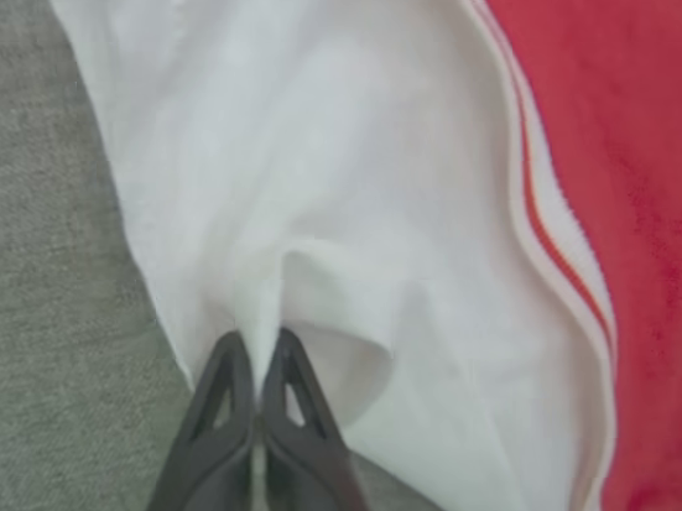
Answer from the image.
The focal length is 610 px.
the point at x=422, y=229 distance from viewpoint:
11.7 centimetres
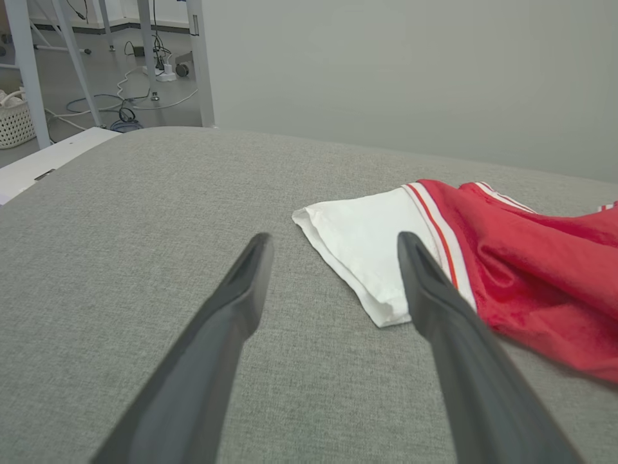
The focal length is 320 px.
the point at x=267, y=439 distance from viewpoint:
15.4 centimetres
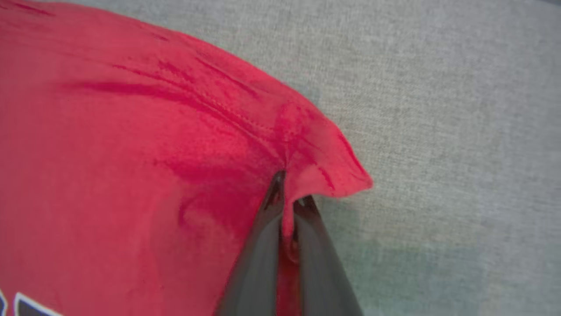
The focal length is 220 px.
the point at x=399, y=304 distance from viewpoint:
8.5 centimetres
